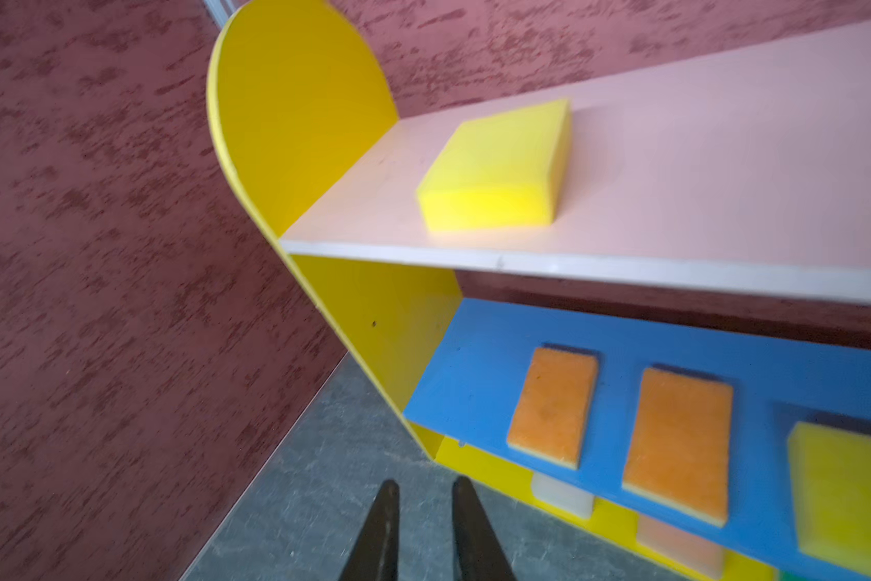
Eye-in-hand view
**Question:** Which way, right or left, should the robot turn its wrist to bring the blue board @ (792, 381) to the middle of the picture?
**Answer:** right

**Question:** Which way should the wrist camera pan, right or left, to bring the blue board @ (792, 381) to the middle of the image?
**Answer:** right

